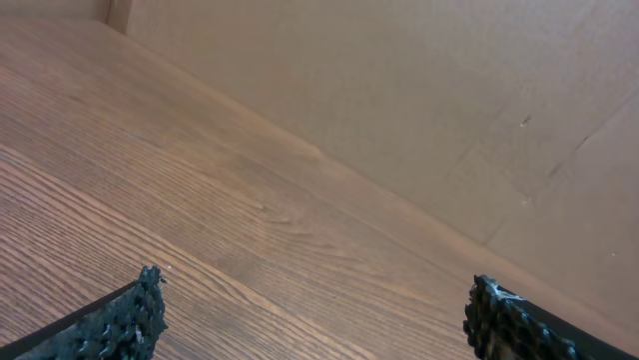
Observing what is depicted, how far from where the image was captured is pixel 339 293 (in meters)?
0.347

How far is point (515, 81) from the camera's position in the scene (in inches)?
20.50

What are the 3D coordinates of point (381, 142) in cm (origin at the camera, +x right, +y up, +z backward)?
(11.4, 7.0, -60.4)

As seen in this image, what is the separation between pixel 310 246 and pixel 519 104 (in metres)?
0.425

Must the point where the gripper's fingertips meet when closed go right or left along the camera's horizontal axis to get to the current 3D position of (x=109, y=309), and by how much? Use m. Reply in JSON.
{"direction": "left", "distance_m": 0.046}

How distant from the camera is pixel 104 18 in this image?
62.5 cm

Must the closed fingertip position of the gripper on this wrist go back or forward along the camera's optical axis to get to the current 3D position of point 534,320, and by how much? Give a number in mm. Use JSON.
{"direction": "back", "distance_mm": 25}

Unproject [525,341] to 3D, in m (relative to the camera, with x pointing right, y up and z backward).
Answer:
(0.046, -0.036, -0.072)

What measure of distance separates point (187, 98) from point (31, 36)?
0.718ft

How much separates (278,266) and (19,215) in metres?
0.217

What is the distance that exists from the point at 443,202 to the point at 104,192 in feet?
1.801

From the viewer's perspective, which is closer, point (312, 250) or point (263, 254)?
point (263, 254)

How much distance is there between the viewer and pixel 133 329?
81 mm

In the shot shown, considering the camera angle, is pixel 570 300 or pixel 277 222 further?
pixel 570 300

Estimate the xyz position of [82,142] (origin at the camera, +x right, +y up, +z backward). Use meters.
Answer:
(-0.254, 0.040, -0.343)

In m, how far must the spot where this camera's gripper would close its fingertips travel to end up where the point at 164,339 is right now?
0.190

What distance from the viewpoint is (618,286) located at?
62.7 centimetres

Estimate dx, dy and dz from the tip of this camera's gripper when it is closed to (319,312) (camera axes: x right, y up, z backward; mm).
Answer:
(0, -93, -217)

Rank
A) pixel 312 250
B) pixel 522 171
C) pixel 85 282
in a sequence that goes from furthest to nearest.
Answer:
pixel 522 171 → pixel 312 250 → pixel 85 282

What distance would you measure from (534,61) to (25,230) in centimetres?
65.8

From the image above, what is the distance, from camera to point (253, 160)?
480 millimetres

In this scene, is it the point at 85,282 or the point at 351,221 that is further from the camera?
the point at 351,221

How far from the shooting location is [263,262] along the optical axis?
0.330 meters

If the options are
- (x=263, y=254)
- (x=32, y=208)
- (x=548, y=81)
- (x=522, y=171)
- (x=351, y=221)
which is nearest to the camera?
(x=32, y=208)

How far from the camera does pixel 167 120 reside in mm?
454

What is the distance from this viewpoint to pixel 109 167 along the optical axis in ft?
1.092

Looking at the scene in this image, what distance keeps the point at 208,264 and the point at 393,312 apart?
0.208m
